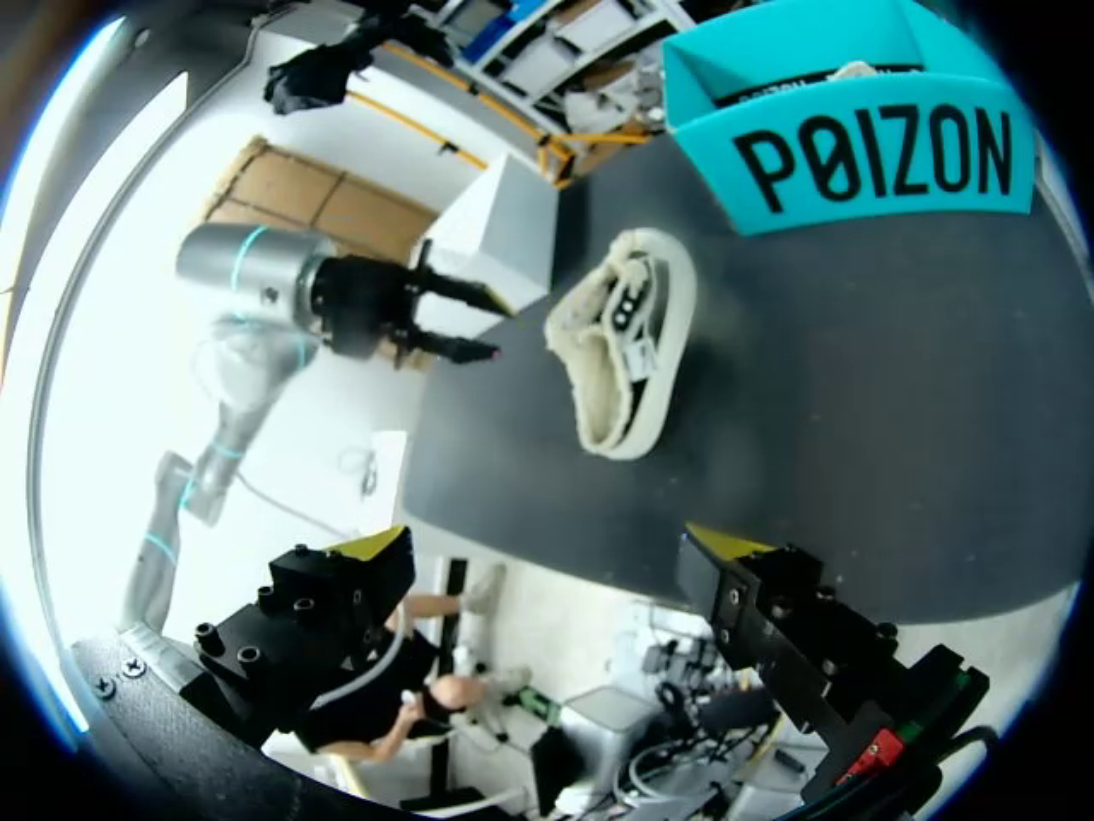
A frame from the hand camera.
The estimated width of the shoe is 14.4 cm.
